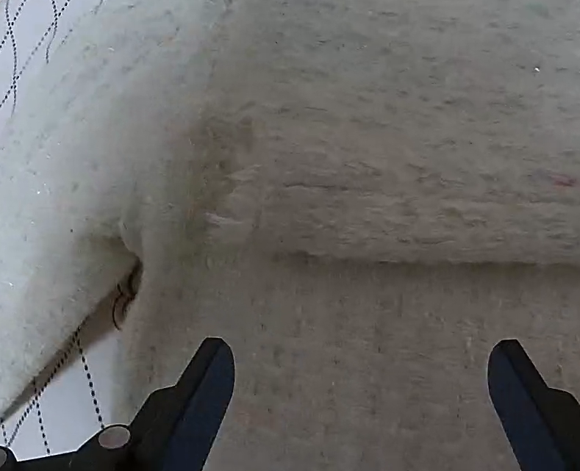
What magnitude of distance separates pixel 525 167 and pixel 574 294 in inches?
1.45

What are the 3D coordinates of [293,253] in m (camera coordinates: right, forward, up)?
(0.001, 0.134, -0.005)

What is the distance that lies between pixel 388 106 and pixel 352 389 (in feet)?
0.271

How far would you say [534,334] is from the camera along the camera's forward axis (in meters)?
0.100

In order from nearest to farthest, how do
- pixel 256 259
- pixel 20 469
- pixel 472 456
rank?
pixel 20 469
pixel 472 456
pixel 256 259

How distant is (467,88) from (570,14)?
4.5 centimetres

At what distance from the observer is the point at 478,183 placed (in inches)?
4.46

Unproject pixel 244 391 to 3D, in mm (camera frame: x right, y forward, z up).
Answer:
(-15, 130, -47)

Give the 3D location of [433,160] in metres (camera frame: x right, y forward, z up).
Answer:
(0.040, 0.120, 0.021)

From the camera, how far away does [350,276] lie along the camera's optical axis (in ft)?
0.411

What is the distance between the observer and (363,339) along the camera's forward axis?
0.392 feet

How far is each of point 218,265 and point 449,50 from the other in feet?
0.327

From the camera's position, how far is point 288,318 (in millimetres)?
130

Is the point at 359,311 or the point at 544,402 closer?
the point at 544,402

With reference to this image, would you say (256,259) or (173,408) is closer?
(173,408)

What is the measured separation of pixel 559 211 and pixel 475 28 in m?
0.064

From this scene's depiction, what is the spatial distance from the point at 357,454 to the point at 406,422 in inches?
0.67

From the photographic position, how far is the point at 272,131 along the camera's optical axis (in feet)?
0.468

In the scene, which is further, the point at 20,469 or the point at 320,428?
the point at 320,428

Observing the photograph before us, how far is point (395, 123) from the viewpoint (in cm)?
12.7

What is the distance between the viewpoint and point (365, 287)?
12.3 cm

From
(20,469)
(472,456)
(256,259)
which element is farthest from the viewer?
(256,259)

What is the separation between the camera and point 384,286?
0.396 feet
